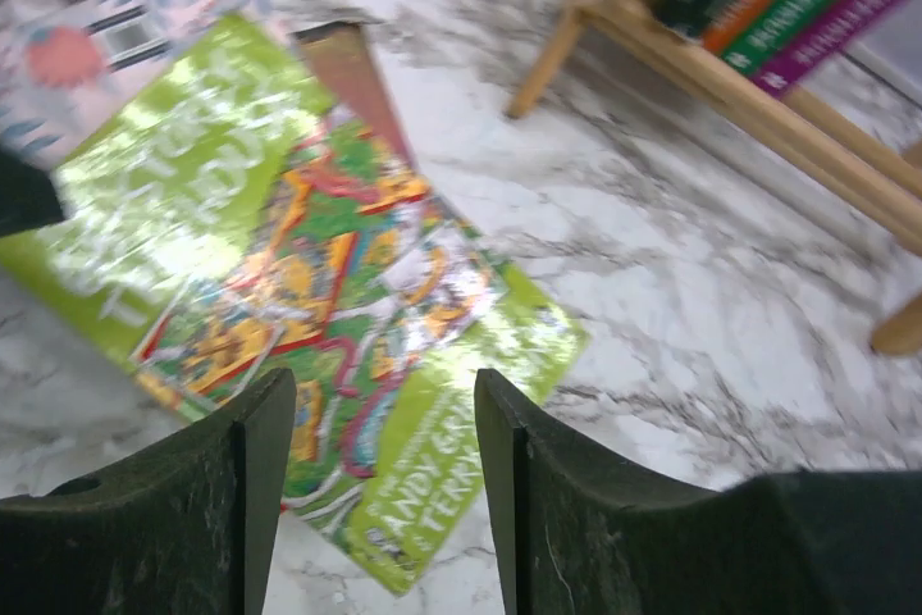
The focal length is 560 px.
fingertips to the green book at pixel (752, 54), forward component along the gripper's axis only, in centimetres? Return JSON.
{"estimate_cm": 23.5}

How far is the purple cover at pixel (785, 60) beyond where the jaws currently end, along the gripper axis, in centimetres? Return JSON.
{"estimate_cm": 23.0}

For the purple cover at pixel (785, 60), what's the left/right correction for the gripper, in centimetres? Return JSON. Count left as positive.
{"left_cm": -22.8}

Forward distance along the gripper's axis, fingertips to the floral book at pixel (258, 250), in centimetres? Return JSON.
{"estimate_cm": 7.1}

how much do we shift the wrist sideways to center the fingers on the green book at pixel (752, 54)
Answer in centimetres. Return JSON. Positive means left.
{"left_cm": -21.0}

